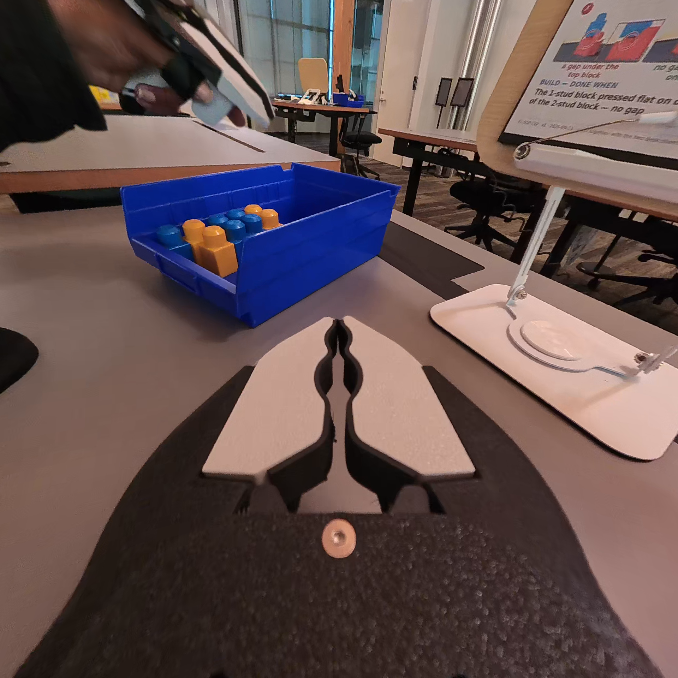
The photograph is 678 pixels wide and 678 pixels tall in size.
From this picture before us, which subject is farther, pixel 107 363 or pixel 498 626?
pixel 107 363

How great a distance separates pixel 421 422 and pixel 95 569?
0.072 metres

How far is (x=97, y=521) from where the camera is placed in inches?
6.45

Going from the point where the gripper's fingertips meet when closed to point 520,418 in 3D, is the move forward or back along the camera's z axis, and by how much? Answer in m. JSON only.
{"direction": "forward", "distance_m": 0.093}

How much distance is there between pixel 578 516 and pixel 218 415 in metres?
0.232

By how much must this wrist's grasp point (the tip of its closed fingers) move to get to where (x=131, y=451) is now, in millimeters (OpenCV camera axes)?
(-143, 86, 52)

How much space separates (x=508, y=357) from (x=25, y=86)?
0.489m

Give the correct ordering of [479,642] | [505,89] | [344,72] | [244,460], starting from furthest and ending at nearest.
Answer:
[344,72]
[505,89]
[244,460]
[479,642]

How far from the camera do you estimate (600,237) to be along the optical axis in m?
2.766

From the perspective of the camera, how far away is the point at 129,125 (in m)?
1.063

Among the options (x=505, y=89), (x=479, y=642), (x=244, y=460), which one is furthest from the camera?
(x=505, y=89)

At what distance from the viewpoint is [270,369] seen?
0.309 feet

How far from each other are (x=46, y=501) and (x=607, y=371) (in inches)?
18.05

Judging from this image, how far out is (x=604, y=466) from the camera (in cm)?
20.8

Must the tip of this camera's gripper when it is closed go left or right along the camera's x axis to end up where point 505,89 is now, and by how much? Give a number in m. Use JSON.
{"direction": "right", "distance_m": 0.159}

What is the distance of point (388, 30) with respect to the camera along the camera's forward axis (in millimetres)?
4471

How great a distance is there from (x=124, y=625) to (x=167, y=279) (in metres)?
0.401

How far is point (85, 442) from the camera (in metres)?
0.199

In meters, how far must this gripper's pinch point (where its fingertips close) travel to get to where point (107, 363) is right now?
0.238

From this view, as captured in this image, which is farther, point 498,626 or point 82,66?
point 82,66

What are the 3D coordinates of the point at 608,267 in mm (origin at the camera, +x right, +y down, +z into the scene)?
(2085, -551, 2203)

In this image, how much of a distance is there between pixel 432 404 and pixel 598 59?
322 mm

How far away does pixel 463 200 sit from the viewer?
2074 millimetres

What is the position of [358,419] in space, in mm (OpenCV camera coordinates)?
(5, 22, 77)

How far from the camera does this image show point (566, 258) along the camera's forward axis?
6.374ft

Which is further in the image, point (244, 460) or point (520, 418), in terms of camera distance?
point (520, 418)

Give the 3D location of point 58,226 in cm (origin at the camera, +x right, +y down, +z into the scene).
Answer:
(-47.2, -19.0, 47.9)
